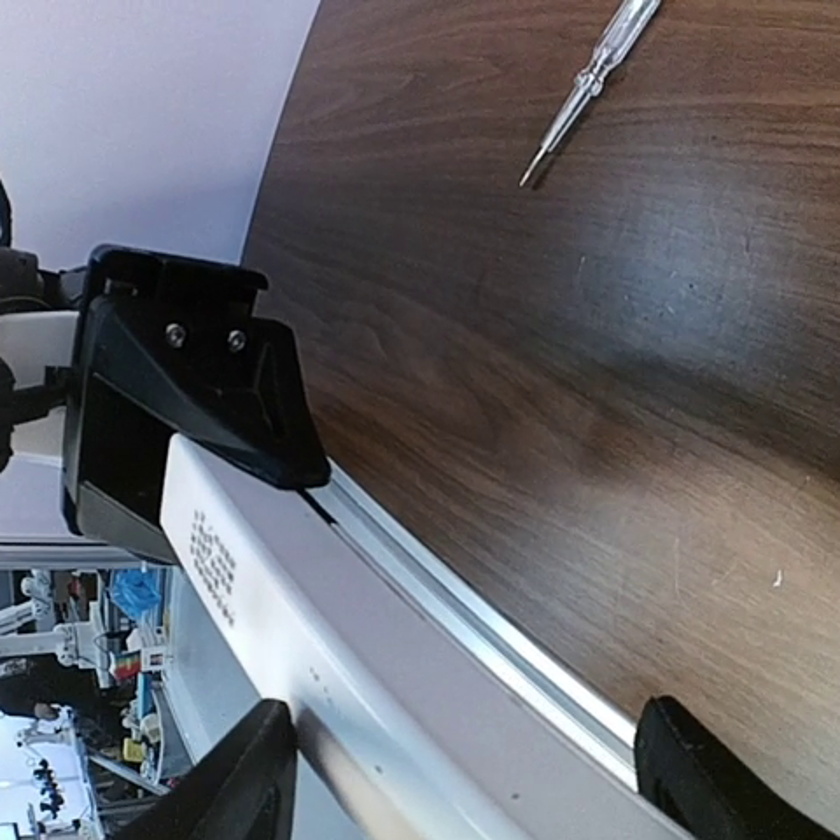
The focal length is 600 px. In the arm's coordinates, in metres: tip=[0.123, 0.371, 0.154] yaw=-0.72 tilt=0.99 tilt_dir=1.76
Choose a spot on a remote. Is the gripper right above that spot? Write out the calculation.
Remote: at (336, 641)
Going straight down, the gripper lands at: (468, 734)
Error right in the image ≈ -0.007 m
Error up in the image ≈ 0.020 m
Image right, in the arm's axes = (cos(yaw), sin(yaw)) = (cos(-0.72), sin(-0.72)) = (0.752, -0.659)
Image up, in the arm's axes = (-sin(yaw), cos(yaw)) = (0.659, 0.752)
Move = error right × image right + error up × image up = -0.007 × (0.752, -0.659) + 0.020 × (0.659, 0.752) = (0.008, 0.020) m
Goal = tip + move = (0.123, 0.371) + (0.008, 0.020) = (0.131, 0.391) m
Length of the move = √(0.008² + 0.020²) = 0.022 m
Lined up (within 0.02 m)? 0.022 ≥ 0.02, so no
